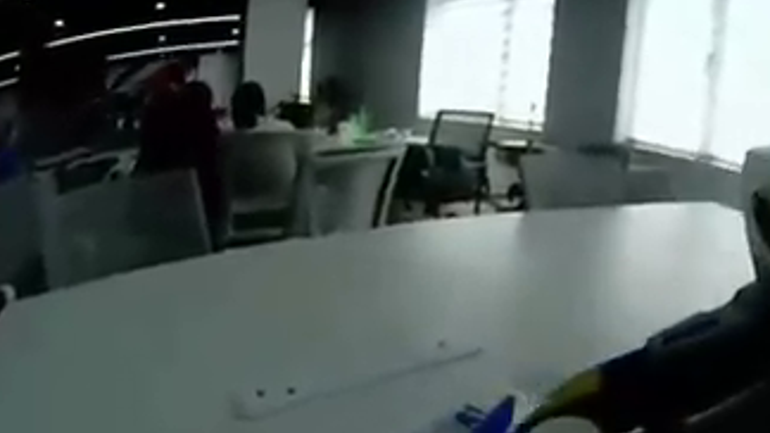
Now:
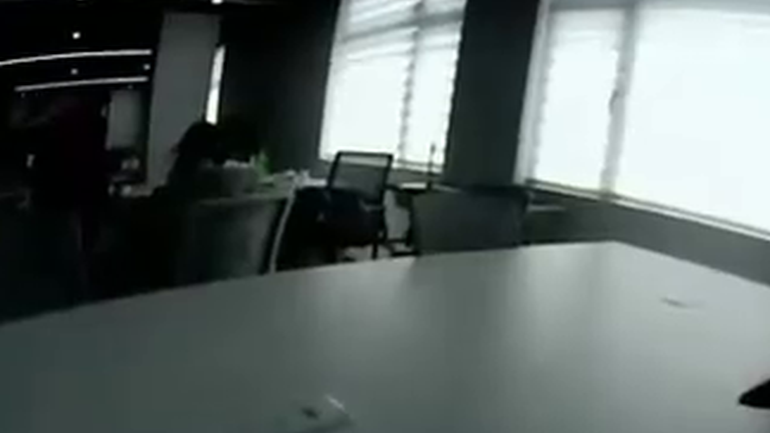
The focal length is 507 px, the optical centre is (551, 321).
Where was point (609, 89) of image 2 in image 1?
[704, 52]
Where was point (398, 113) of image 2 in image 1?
[497, 72]
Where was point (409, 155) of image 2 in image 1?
[510, 114]
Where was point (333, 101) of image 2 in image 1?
[430, 60]
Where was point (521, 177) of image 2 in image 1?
[621, 136]
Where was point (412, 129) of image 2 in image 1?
[511, 88]
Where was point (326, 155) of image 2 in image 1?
[427, 114]
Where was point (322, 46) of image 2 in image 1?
[415, 8]
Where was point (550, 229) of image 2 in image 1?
[650, 187]
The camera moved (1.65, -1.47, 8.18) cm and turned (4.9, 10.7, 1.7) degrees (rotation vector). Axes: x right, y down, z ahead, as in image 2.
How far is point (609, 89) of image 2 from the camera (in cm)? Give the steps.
Match in image 1: (704, 52)
Lens distortion: too large to triangulate
Depth by eye ≈ 248.0 cm
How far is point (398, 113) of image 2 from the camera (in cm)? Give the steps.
Match in image 1: (497, 72)
Lens distortion: too large to triangulate
Depth by eye ≈ 361.5 cm
